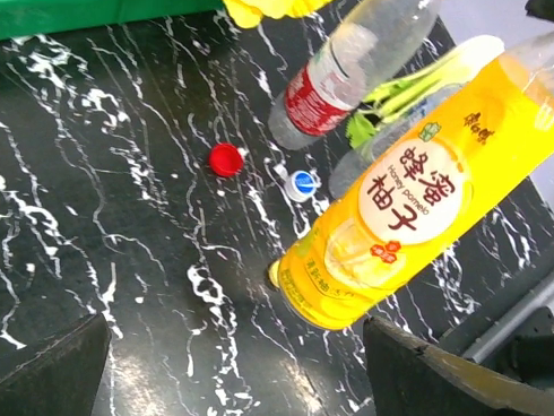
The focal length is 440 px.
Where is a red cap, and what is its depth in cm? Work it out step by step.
Pixel: (225, 158)
Opposite edges: (213, 148), (238, 172)
Size in the image = √((238 − 213)² + (172 − 148)²) = 35 px
Physical size ≈ 3.5 cm
Depth = focal length × physical size ÷ size in the image = 440 × 3.5 ÷ 35 = 44.0 cm
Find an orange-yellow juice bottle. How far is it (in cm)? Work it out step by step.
Pixel: (460, 161)
Opposite edges: (408, 134), (480, 217)
Size in the image = √((480 − 408)² + (217 − 134)²) = 110 px
Physical size ≈ 5.4 cm
Depth = focal length × physical size ÷ size in the image = 440 × 5.4 ÷ 110 = 21.6 cm
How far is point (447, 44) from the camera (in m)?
0.68
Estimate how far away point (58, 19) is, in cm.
39.3
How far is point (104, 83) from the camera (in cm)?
41.9
